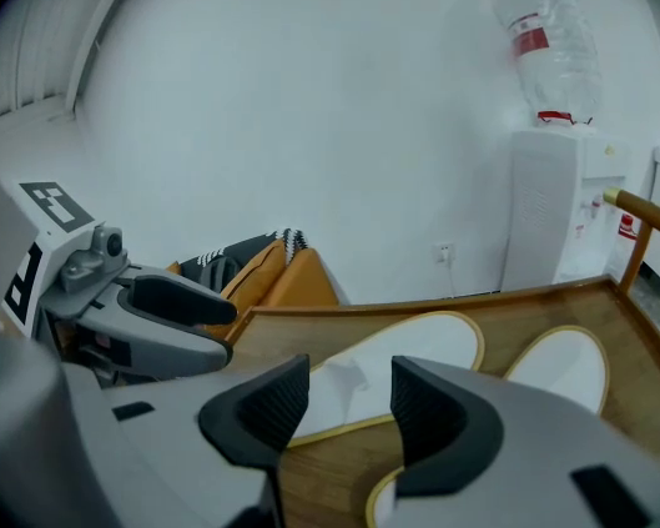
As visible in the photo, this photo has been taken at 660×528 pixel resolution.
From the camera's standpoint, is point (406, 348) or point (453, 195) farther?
point (453, 195)

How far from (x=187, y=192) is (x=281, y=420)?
4.351ft

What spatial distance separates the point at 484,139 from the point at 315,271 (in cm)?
85.2

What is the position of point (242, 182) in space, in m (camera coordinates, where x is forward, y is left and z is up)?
(0.825, 0.421, 0.387)

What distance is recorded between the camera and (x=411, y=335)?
20.0 cm

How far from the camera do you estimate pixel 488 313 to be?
0.186 m

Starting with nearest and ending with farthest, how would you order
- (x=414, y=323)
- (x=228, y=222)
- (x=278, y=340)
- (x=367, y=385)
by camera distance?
1. (x=367, y=385)
2. (x=414, y=323)
3. (x=278, y=340)
4. (x=228, y=222)

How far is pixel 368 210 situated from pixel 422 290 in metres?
0.472

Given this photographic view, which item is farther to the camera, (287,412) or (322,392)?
(322,392)

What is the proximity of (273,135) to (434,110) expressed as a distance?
60.0 cm

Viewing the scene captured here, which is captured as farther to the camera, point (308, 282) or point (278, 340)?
point (308, 282)

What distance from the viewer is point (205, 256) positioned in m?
1.153

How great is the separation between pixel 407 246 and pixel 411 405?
755mm

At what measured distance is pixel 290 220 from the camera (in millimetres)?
860

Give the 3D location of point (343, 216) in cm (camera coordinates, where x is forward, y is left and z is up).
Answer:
(77.2, -5.6, 20.0)

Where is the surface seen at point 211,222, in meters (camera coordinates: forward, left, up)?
(1.028, 0.716, 0.248)

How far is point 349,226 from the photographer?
0.787 metres

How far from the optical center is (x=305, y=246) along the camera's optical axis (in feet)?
2.974

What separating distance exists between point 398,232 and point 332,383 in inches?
26.34

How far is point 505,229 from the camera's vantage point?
564mm

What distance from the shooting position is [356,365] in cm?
19.5

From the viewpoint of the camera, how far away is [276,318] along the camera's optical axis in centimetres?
32.5

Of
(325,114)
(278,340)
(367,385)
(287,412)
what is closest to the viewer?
(287,412)
